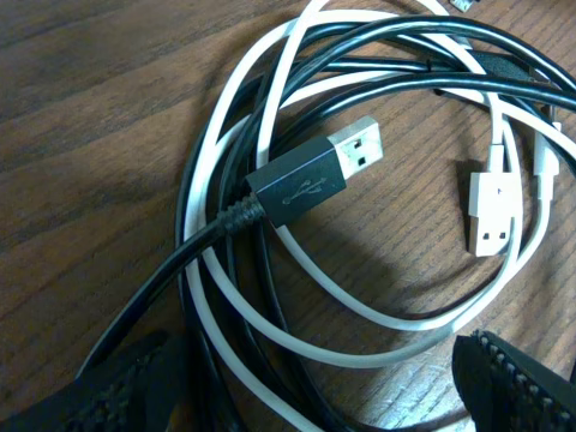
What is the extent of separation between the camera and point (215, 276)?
99 mm

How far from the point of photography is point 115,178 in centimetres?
10.6

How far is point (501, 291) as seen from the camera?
0.117 m

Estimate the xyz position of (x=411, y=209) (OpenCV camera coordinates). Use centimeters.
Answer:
(3.8, -0.2, 11.7)

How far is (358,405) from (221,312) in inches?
1.79

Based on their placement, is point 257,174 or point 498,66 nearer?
point 257,174

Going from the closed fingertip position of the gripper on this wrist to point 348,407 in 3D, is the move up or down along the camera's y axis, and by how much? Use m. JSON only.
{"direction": "down", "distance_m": 0.019}

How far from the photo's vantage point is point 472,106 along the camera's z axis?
126 mm

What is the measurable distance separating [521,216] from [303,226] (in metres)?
0.069

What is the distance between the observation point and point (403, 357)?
4.10 inches

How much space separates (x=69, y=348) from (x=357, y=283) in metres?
0.075

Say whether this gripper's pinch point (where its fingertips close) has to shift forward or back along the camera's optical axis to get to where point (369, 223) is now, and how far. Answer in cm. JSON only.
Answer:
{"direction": "forward", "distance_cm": 1.9}

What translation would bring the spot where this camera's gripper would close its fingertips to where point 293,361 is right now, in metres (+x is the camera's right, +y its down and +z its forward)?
(-0.006, 0.005, 0.008)

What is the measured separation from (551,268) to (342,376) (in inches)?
3.08

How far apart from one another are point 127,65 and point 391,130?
0.078 m

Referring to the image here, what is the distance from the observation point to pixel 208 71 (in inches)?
4.50

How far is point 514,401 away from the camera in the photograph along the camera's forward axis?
7.1cm

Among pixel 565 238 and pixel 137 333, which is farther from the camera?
pixel 565 238

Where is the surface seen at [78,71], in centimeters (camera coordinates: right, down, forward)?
(-5.6, -3.9, 10.9)

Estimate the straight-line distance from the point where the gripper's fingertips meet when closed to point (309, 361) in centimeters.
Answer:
1.2

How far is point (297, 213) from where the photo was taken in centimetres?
9.6

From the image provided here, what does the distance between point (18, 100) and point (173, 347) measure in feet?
0.245

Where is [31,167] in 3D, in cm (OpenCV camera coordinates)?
(-6.4, -1.2, 10.4)

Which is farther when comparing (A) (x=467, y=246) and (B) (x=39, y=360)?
(A) (x=467, y=246)

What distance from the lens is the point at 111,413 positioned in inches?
2.81
